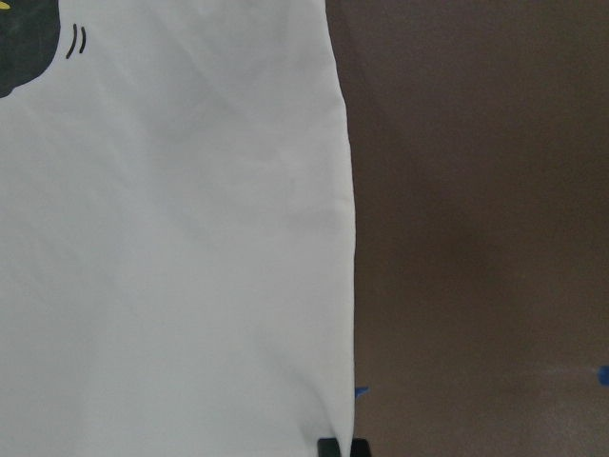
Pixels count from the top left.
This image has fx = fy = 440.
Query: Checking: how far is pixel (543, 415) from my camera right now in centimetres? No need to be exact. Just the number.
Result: 22
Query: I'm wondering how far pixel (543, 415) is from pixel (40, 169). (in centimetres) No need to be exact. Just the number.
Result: 33
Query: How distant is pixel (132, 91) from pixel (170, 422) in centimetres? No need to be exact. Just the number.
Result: 20
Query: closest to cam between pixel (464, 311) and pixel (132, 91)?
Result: pixel (464, 311)
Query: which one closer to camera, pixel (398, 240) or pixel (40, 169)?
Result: pixel (398, 240)
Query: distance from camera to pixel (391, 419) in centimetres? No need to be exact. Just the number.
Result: 24
